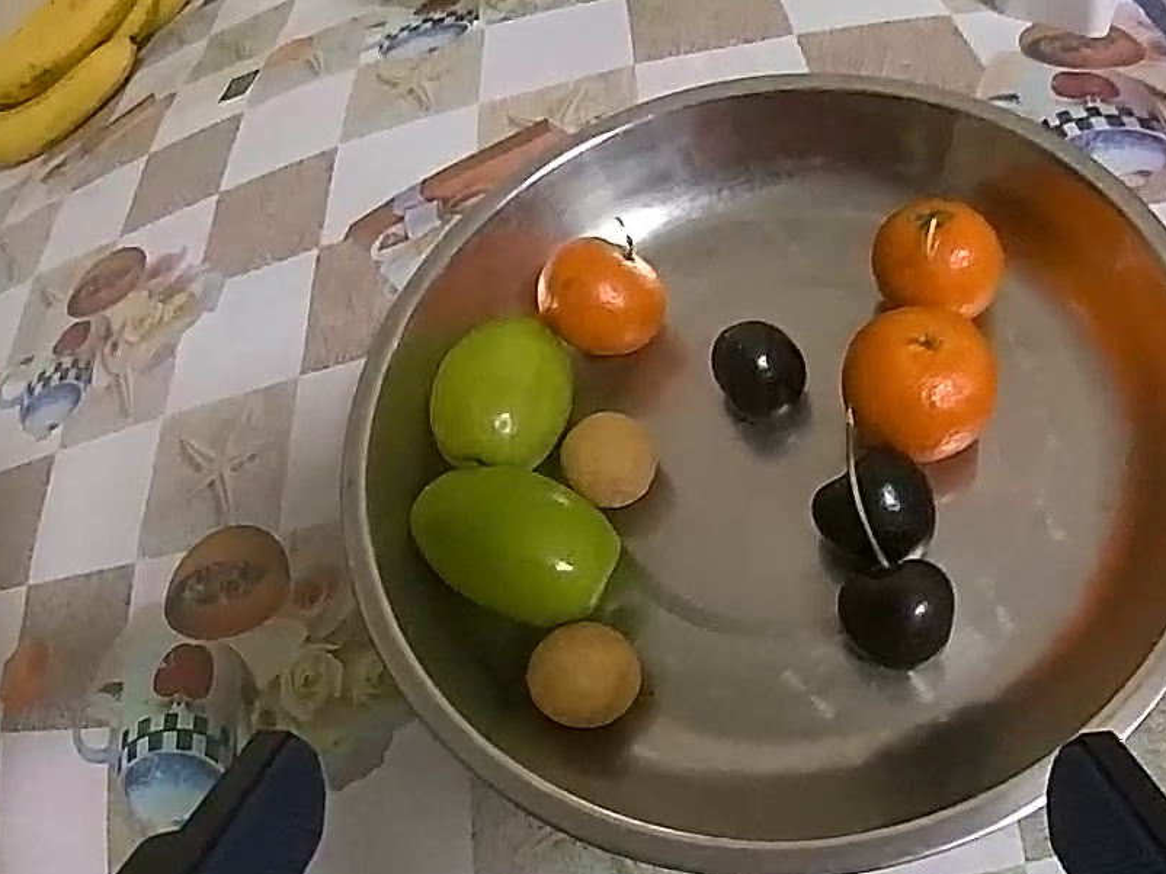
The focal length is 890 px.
What's the dark cherry at pixel 897,614's width (cm)?
about 2.6 centimetres
So how far away from us is the dark cherry at pixel 897,614 in this picture (cm)?
about 19.4 centimetres
Between the dark cherry at pixel 897,614 and the metal bowl at pixel 768,751, what's the distance (cm)?
about 4.7 centimetres
